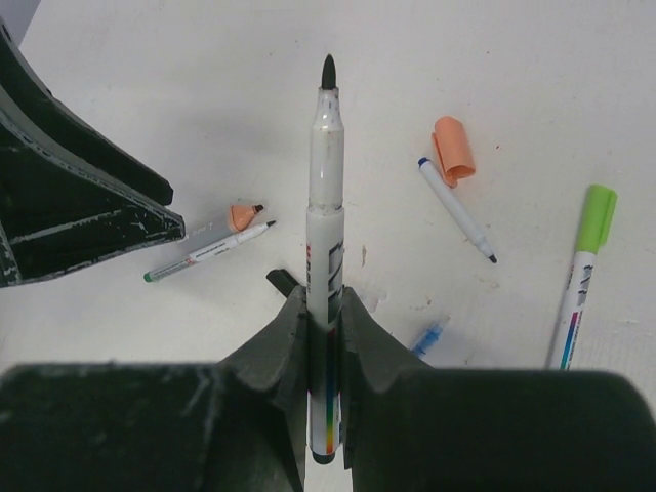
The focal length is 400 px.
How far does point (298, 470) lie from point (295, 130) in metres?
0.294

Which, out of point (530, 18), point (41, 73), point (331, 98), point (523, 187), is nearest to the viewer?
point (331, 98)

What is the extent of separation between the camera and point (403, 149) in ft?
0.971

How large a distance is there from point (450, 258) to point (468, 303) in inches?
1.24

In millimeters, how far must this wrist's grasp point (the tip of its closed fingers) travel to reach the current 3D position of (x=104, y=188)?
122

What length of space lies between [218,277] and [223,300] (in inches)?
0.84

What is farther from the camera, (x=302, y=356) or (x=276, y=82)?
(x=276, y=82)

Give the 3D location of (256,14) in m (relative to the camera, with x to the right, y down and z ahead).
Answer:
(-0.073, -0.234, 0.397)

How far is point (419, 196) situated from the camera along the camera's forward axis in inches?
11.11

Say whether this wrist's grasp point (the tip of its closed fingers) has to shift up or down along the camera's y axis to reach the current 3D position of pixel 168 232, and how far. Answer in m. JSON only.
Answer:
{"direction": "up", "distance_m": 0.027}

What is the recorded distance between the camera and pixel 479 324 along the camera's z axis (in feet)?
0.807

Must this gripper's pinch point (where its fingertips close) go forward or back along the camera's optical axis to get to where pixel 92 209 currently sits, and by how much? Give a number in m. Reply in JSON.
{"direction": "forward", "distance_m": 0.041}

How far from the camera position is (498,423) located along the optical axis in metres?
0.031

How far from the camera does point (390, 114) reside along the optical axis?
1.011 feet

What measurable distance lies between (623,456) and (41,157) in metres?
0.207

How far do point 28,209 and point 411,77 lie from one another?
26.5cm

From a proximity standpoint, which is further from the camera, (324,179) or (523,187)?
(523,187)

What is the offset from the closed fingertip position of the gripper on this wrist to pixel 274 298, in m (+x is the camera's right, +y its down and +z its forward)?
(-0.041, 0.021, 0.157)

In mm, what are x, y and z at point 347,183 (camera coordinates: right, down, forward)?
(14, -50, 307)

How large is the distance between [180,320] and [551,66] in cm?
34.0

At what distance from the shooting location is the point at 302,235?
31.1cm

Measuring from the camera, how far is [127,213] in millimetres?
200

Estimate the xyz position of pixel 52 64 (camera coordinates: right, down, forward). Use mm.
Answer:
(-371, -248, 529)

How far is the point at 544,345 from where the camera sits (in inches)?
9.03

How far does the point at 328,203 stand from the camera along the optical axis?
9.8 centimetres

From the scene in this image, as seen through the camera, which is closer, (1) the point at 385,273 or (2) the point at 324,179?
(2) the point at 324,179

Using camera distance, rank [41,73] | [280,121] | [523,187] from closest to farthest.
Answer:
[523,187] → [280,121] → [41,73]
